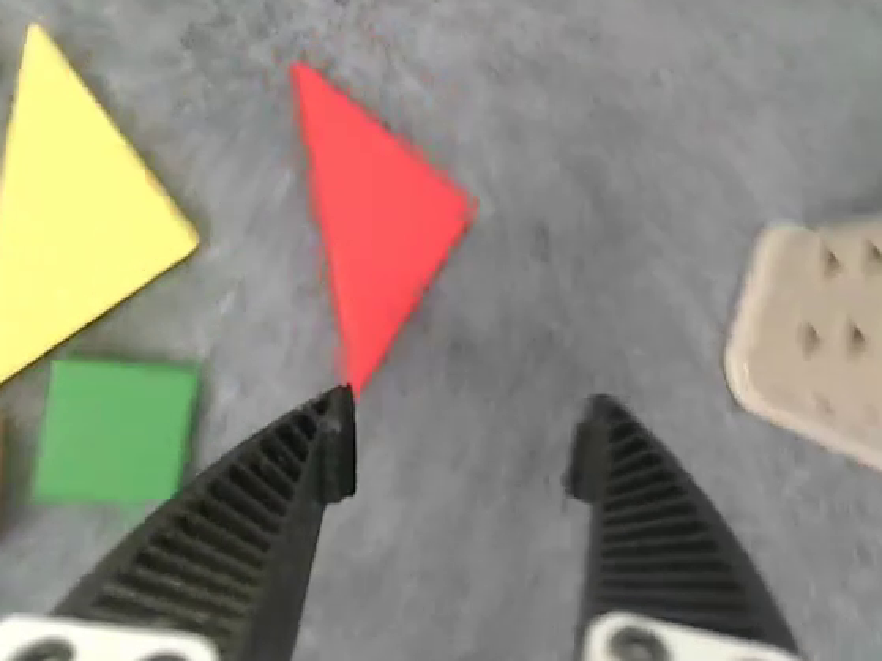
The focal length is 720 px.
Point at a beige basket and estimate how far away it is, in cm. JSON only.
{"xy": [822, 343], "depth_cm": 23.1}
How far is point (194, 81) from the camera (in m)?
0.20
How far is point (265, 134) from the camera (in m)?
0.21
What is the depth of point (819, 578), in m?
0.27
